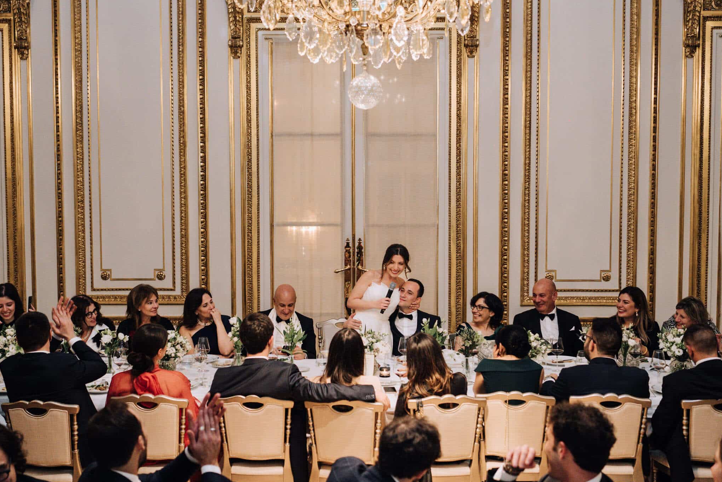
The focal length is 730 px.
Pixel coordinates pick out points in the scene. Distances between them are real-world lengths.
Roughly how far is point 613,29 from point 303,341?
3.93 meters

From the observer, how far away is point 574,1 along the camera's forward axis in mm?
6556

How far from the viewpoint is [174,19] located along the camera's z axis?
6655mm

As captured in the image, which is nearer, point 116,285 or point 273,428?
point 273,428

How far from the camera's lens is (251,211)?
22.4 ft

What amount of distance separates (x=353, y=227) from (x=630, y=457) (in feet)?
11.9

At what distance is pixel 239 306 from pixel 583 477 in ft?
16.0

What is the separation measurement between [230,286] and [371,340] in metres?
2.45

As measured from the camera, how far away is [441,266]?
682cm

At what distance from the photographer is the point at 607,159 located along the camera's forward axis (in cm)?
666

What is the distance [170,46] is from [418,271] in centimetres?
309

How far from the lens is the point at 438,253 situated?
682 cm

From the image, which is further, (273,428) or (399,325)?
(399,325)

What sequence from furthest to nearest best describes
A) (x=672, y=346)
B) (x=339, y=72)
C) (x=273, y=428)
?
1. (x=339, y=72)
2. (x=672, y=346)
3. (x=273, y=428)

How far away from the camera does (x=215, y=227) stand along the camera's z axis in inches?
268

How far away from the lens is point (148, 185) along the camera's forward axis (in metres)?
6.78

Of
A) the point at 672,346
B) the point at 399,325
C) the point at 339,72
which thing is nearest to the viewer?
the point at 672,346

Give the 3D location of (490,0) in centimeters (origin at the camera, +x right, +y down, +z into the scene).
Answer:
(81, -150, 453)

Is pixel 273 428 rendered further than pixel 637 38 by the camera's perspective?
No

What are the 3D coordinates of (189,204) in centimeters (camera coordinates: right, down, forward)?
(-159, -34, 679)

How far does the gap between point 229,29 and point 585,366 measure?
4.51 metres

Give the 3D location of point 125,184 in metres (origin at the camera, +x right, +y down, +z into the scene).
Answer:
(-2.18, -0.53, 6.78)

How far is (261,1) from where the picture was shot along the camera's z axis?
6.66 m
